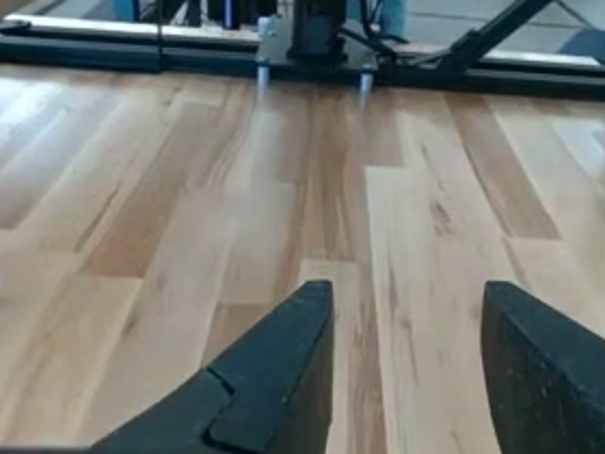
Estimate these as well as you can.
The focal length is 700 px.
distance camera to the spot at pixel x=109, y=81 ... 70.9 centimeters
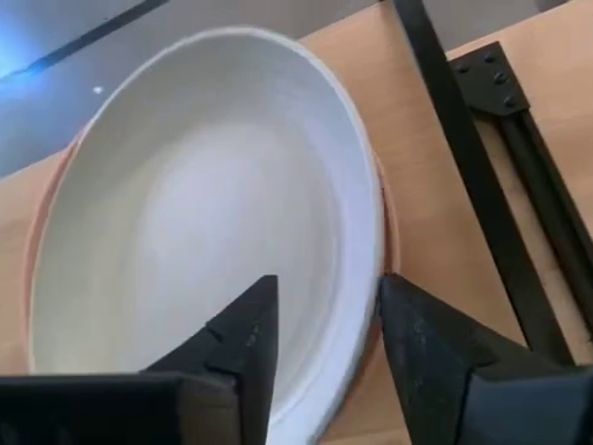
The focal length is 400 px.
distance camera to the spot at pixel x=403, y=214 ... 19.0 centimeters
